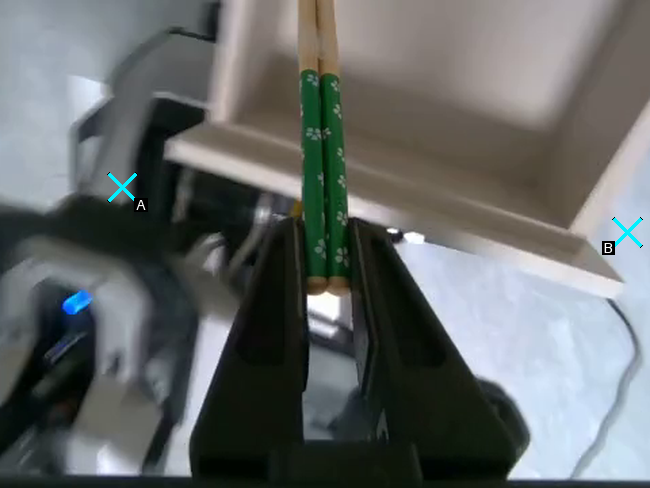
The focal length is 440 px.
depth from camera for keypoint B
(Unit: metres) 0.838
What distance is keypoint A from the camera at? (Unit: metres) 0.711
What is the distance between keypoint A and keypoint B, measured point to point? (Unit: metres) 0.893
